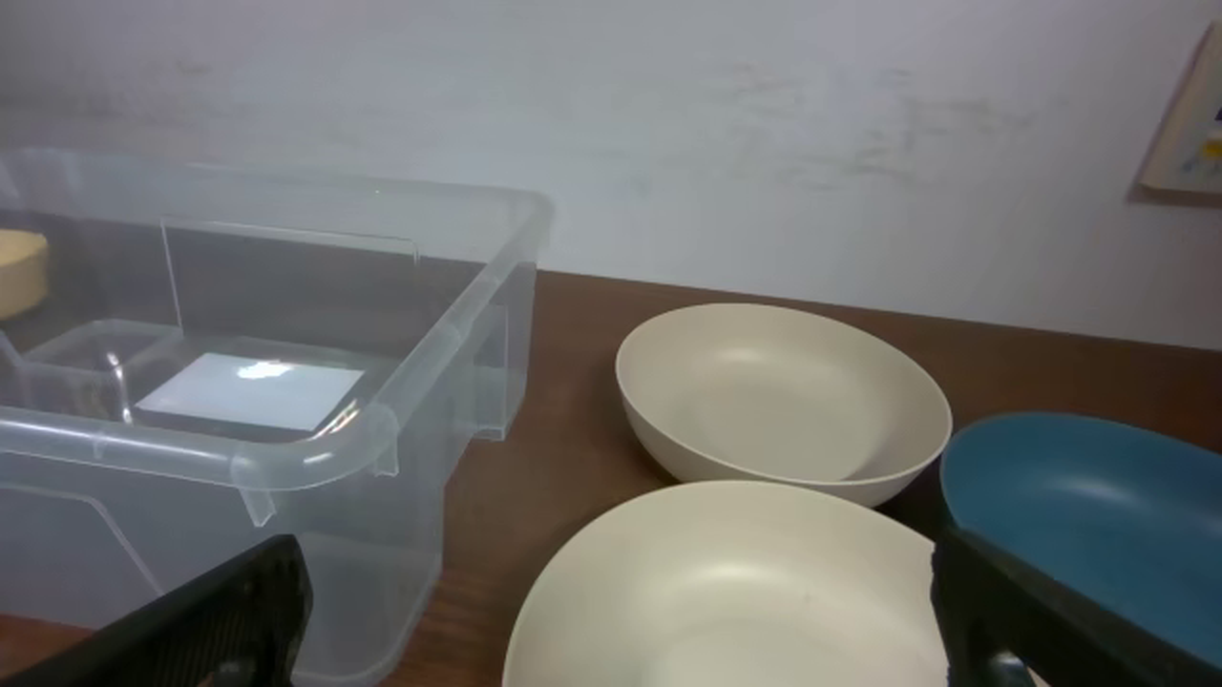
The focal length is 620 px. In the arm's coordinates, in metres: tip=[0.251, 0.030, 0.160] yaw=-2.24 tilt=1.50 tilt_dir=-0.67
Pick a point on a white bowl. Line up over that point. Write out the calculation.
White bowl: at (774, 397)
Going straight down, the gripper lands: below the image
Error right in the image ≈ 0.130 m
Error up in the image ≈ 0.308 m
Image right, in the arm's axes = (cos(yaw), sin(yaw)) = (cos(-2.24), sin(-2.24)) = (-0.620, -0.784)
Image up, in the arm's axes = (-sin(yaw), cos(yaw)) = (0.784, -0.620)
Move = error right × image right + error up × image up = 0.130 × (-0.620, -0.784) + 0.308 × (0.784, -0.620) = (0.161, -0.293) m
Goal = tip + move = (0.251, 0.030) + (0.161, -0.293) = (0.412, -0.263) m
Distance to move = √(0.161² + (-0.293)²) = 0.334 m
Already lined up (within 0.02 m)? 0.334 ≥ 0.02, so no
